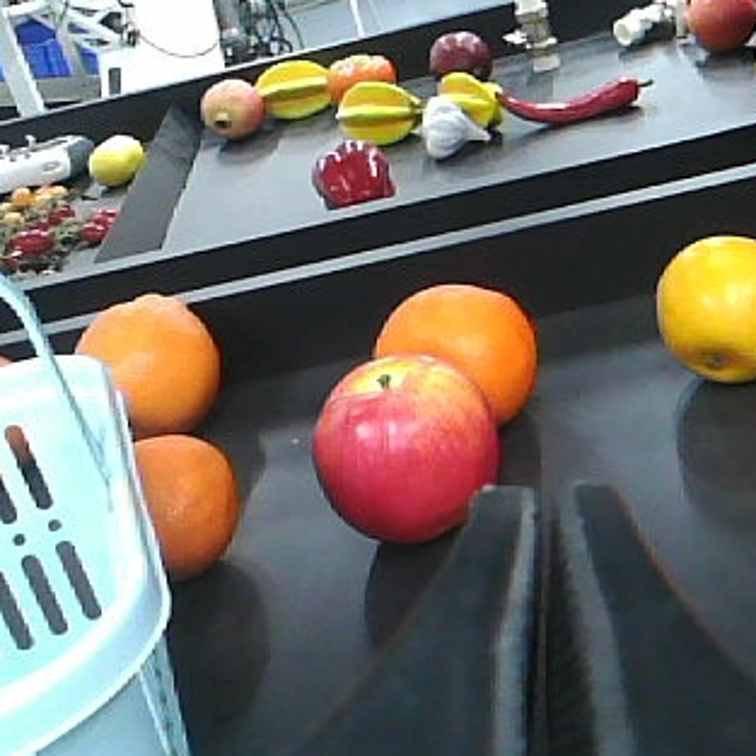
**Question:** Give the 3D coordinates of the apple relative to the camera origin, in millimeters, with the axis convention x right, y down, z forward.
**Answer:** (-67, 84, 593)

